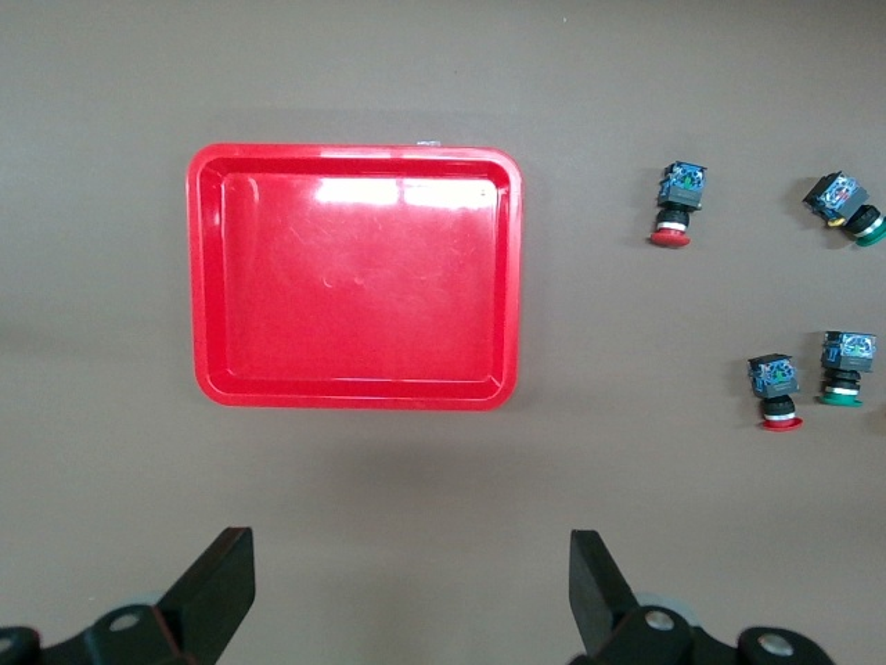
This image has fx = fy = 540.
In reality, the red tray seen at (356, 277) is 13 inches wide.
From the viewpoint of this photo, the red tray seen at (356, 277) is 22 inches away.
